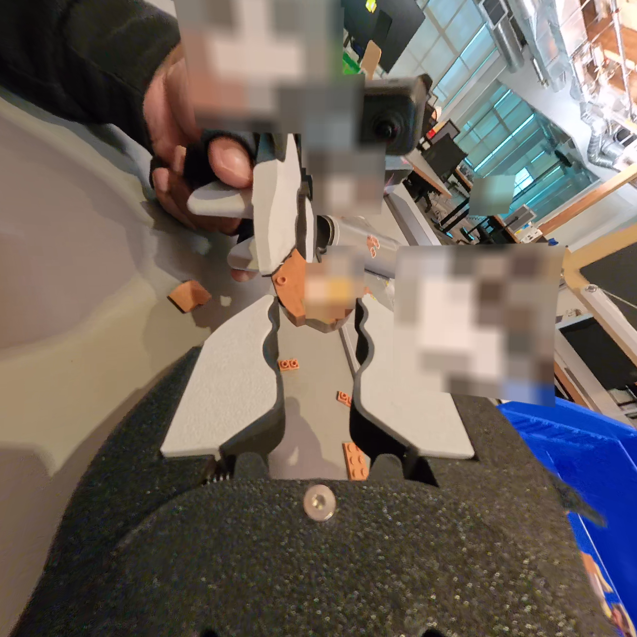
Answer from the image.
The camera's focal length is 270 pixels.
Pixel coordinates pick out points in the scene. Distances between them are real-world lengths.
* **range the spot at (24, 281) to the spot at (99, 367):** 5.9 cm
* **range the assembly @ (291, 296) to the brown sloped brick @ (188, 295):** 8.8 cm
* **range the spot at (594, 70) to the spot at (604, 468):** 709.5 cm
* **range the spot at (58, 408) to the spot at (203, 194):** 12.2 cm
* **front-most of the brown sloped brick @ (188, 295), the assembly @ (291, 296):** the assembly
